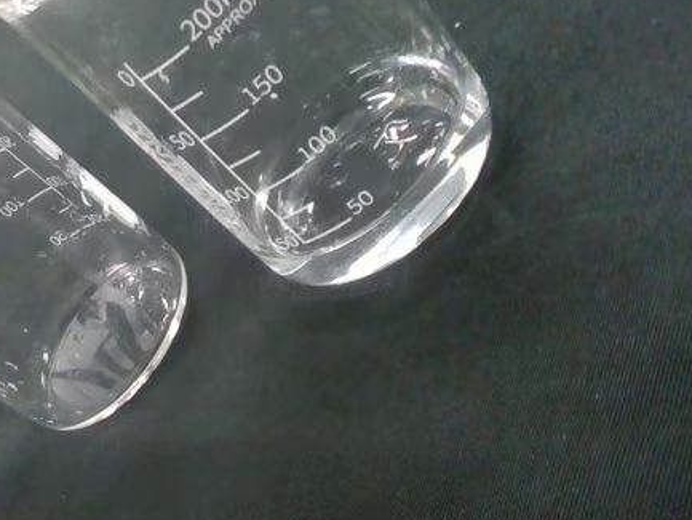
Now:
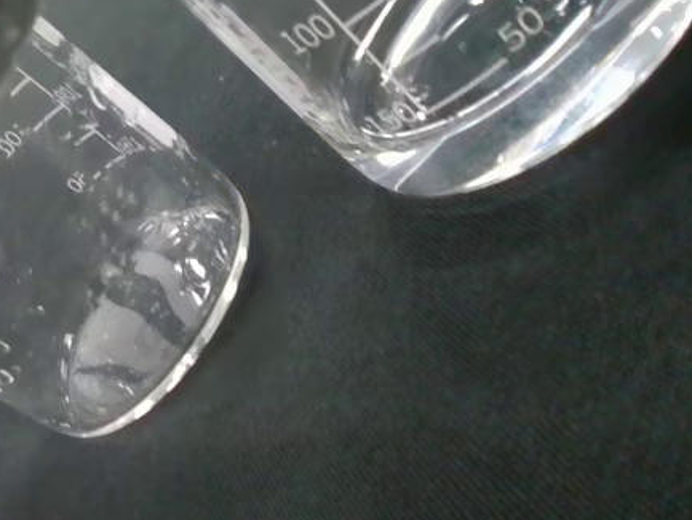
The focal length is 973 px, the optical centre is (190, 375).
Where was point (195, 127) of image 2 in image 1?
[146, 195]
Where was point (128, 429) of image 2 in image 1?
[97, 426]
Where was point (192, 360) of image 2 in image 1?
[144, 380]
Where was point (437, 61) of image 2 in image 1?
[312, 213]
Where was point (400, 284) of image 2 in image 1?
[287, 341]
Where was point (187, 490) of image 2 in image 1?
[142, 471]
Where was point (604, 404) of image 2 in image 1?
[394, 428]
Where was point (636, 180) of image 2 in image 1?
[425, 293]
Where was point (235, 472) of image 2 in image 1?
[176, 460]
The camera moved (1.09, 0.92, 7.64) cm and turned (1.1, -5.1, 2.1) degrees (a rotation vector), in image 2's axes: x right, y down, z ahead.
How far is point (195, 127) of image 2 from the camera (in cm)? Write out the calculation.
Same point in image 1: (146, 195)
Lens distortion: small
Without the rotation = (146, 195) rotated by (-1.1, 5.1, -2.1) degrees = (226, 214)
Disparity in y = 214 - 127 = 87 px
Pixels from centre = 214 - 375 = -161 px
Depth = (focal length * move down - pixels from centre * move ahead) / disparity = (973 * 0.92 - (-161) * 7.64) / 87 = (895.16 - (-1230.04)) / 87 = 2125.2 / 87 = 24.4 cm
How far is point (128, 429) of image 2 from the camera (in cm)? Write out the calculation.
Same point in image 1: (97, 426)
Lens distortion: small
Without the rotation = (97, 426) rotated by (-1.1, 5.1, -2.1) degrees = (186, 446)
Disparity in x = 186 - 128 = 58 px
Pixels from centre = 186 - 190 = -4 px
Depth = (focal length * move right - pixels from centre * move ahead) / disparity = (973 * 1.09 - (-4) * 7.64) / 58 = (1060.57 - (-30.56)) / 58 = 1091.13 / 58 = 18.8 cm
